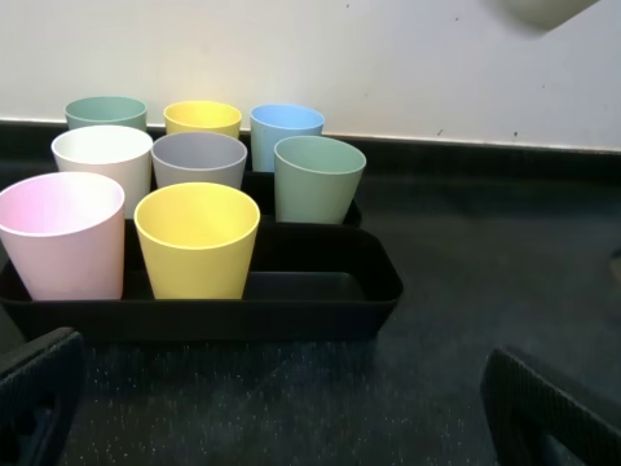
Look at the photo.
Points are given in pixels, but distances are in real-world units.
The Euclidean distance from point (186, 404) to point (243, 69) measures 37.2 cm.
The distance between the lens and point (58, 55) is 42.6 cm.
Measured from the camera, point (154, 194) is 26.9 cm away.
From the viewpoint of this photo, point (100, 322) is 25.3 cm away.
Comparing how far point (418, 343) and point (449, 262) are from the camera, the nearer is point (418, 343).
